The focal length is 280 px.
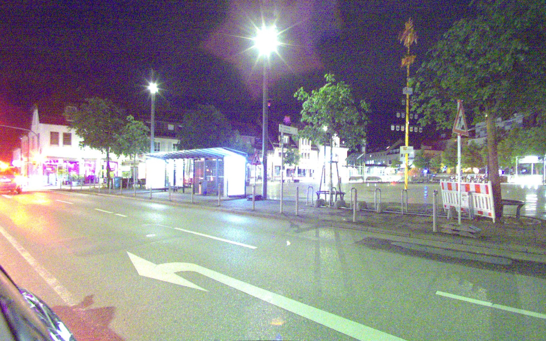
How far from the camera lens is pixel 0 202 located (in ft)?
48.4

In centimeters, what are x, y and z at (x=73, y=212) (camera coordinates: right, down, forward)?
(-738, 157, 1070)

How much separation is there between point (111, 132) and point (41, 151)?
13525 mm

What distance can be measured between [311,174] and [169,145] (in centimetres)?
3305

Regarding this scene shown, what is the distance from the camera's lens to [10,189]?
18.8 meters

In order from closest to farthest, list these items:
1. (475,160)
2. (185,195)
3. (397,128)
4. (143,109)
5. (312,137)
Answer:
(312,137)
(185,195)
(397,128)
(143,109)
(475,160)

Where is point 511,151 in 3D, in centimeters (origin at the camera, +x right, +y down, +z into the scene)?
(3984, -292, 4659)

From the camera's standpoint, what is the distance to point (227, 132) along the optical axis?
3361 cm

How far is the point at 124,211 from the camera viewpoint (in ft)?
35.9

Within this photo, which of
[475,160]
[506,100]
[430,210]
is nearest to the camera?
[506,100]

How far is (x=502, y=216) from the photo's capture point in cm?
807

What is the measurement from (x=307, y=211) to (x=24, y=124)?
177 ft

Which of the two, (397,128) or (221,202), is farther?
(397,128)

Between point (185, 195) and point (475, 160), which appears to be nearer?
point (185, 195)

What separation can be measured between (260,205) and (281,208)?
120 cm

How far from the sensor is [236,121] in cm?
5829

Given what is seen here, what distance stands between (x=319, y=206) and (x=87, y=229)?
776cm

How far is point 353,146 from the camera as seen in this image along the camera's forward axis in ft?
42.5

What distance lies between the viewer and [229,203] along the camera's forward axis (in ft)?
42.1

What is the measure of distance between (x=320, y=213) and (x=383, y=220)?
2.14m

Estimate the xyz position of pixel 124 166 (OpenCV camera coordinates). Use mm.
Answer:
(-19164, -412, 37765)

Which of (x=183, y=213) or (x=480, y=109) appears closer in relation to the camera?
(x=480, y=109)

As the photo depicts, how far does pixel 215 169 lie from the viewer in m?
18.4
